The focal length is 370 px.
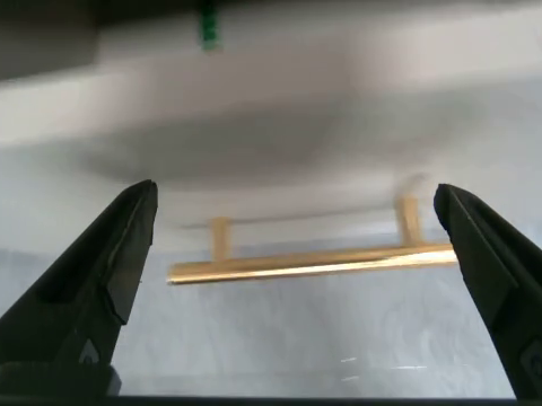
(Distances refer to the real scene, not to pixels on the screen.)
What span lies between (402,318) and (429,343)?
56 millimetres

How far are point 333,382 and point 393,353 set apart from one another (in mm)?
108

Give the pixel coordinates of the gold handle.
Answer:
(307, 264)

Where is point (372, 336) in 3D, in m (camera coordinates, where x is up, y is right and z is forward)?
(-0.220, 0.166, 0.609)

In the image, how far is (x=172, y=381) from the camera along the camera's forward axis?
64.6 centimetres

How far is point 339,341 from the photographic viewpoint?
615 millimetres

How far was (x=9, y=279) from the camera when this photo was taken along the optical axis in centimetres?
72.9

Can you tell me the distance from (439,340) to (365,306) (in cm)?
12.7

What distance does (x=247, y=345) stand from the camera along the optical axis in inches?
25.15

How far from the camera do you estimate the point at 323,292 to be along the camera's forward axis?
0.632 m

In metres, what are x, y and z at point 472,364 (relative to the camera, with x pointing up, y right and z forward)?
(-0.255, 0.317, 0.579)

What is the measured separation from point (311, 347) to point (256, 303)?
0.383 feet

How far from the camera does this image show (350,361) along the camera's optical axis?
605 mm

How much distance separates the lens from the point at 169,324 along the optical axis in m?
0.666

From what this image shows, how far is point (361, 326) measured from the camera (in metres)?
0.614
